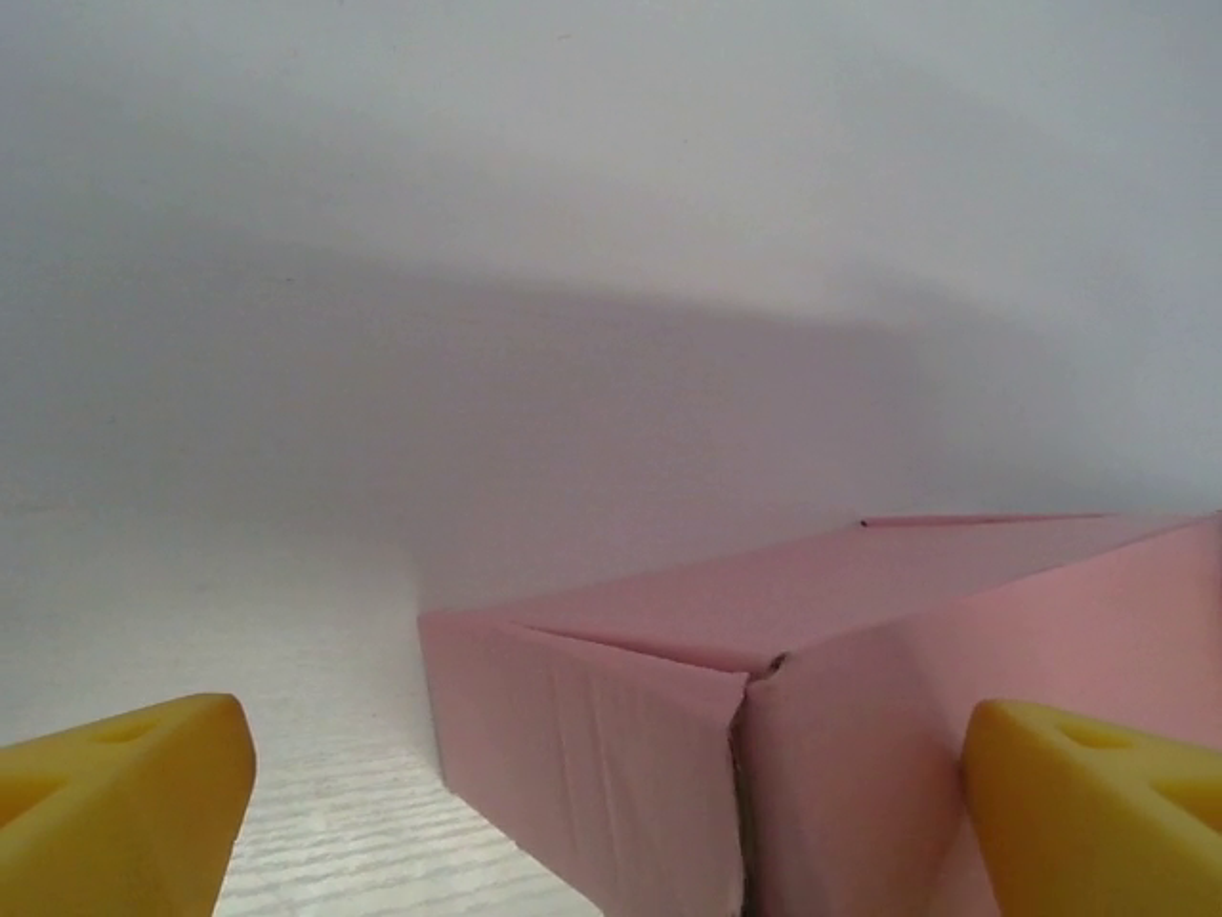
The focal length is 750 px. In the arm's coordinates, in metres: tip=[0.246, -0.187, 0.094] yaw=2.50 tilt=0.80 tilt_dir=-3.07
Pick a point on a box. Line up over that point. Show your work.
Box: pixel (764, 709)
Spot straight below the gripper: (620, 736)
Gap right in the picture: about 0.002 m
Gap up in the picture: about 0.008 m
Picture right, in the arm's axes = (cos(yaw), sin(yaw)) = (cos(2.50), sin(2.50)) = (-0.801, 0.598)
Picture up, in the arm's axes = (-sin(yaw), cos(yaw)) = (-0.598, -0.801)
Move = gap right * picture right + gap up * picture up = 0.002 * (-0.801, 0.598) + 0.008 * (-0.598, -0.801) = (-0.006, -0.005) m
Target = tip + move = (0.246, -0.187) + (-0.006, -0.005) = (0.240, -0.192) m
Distance to move = sqrt((-0.006)^2 + (-0.005)^2) = 0.008 m
Lined up already (within 0.02 m)? 0.008 < 0.02, so yes
